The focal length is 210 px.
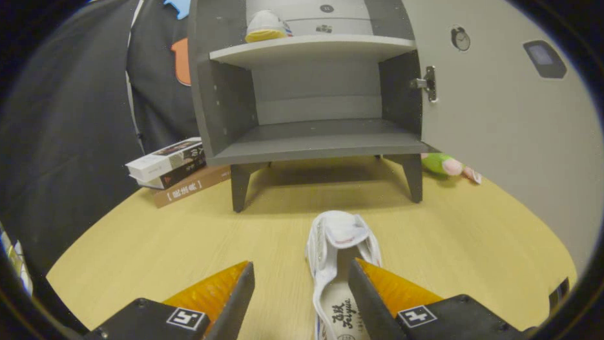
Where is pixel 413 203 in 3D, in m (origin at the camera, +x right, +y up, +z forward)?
(0.213, -0.068, 0.361)

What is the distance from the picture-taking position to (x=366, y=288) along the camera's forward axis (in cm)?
10.2

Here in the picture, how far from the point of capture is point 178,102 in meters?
0.74

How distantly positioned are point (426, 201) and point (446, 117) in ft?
0.67

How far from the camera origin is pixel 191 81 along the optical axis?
0.876 feet

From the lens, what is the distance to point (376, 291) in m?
0.10

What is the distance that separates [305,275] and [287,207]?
0.595ft

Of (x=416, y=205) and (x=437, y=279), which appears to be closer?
(x=437, y=279)

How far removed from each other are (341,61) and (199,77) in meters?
0.36

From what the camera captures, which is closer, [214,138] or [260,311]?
[260,311]

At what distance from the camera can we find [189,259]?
269mm

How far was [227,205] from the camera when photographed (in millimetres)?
425

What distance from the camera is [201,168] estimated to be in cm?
55.4

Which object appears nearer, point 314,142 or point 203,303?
point 203,303

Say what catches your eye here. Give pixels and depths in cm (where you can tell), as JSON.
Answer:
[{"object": "grey shoe cabinet", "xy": [316, 141], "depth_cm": 36.6}, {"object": "yellow sole", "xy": [265, 36], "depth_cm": 27.3}, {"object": "white shoe", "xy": [338, 283]}]

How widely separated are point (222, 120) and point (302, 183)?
0.24 meters

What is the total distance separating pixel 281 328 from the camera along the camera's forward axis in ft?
0.52

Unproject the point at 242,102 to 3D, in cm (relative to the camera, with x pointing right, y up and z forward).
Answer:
(-13.7, 18.4, 46.2)
